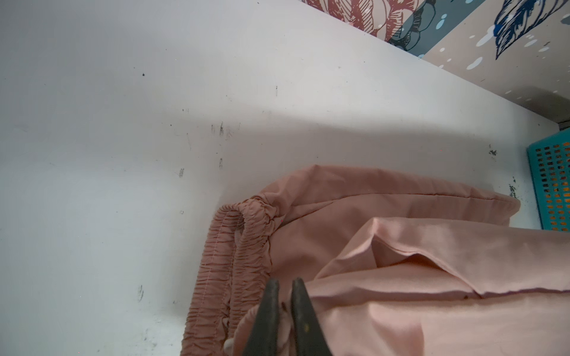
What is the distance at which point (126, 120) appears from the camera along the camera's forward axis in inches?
7.80

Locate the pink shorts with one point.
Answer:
[401,293]

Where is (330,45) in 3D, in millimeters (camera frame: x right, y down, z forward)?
(72, -184, 309)

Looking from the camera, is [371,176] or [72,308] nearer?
[72,308]

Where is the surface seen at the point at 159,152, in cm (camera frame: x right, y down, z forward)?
(-12.6, -1.9, 20.4)

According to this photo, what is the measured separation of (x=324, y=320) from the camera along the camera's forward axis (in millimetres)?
143

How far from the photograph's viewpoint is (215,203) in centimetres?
21.4

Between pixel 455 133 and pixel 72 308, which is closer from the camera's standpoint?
pixel 72 308

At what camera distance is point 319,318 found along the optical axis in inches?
5.82

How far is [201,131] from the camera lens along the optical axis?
8.71 inches

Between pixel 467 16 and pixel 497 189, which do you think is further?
pixel 497 189

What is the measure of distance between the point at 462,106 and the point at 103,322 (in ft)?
2.015

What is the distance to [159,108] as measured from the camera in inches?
8.29

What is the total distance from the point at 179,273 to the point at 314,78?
10.96 inches

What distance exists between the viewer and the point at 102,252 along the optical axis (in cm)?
17.5

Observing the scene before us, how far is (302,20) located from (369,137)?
19.2 cm

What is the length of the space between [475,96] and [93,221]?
2.166ft

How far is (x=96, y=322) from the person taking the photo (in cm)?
16.7
